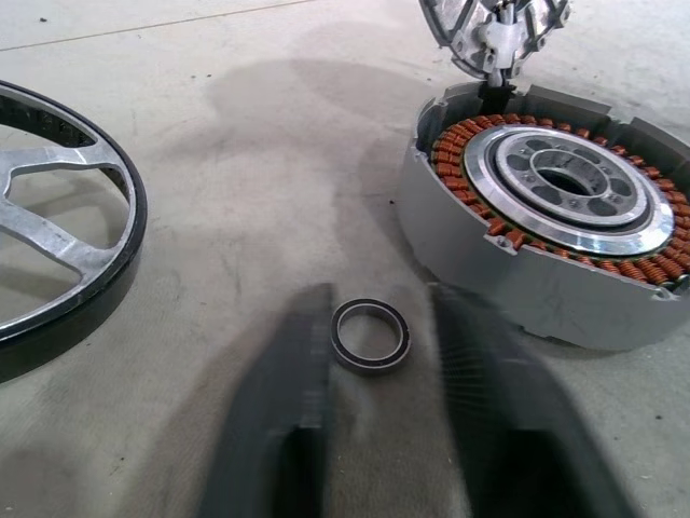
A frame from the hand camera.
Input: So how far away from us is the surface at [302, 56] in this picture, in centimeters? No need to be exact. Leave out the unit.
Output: 20
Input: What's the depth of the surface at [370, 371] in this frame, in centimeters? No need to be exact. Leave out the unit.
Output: 10
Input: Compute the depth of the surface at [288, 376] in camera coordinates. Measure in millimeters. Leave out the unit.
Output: 67
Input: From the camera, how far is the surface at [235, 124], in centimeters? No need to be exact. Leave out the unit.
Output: 15
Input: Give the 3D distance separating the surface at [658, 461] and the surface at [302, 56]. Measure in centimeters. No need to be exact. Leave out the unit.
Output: 20
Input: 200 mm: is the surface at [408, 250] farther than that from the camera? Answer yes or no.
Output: No.
